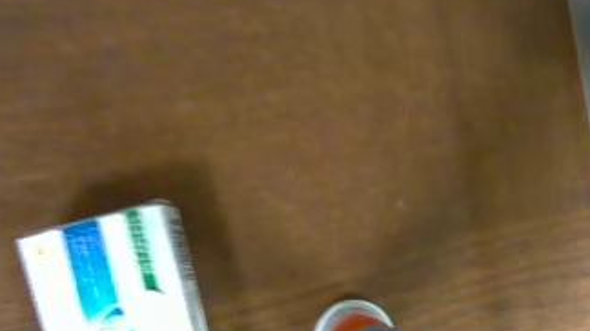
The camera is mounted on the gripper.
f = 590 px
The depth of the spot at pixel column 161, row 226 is 23.5 cm.
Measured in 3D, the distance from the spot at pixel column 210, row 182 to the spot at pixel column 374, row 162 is 7.2 cm.
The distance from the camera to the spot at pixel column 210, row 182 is 26.5 cm.
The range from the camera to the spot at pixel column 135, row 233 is 23.3 cm.
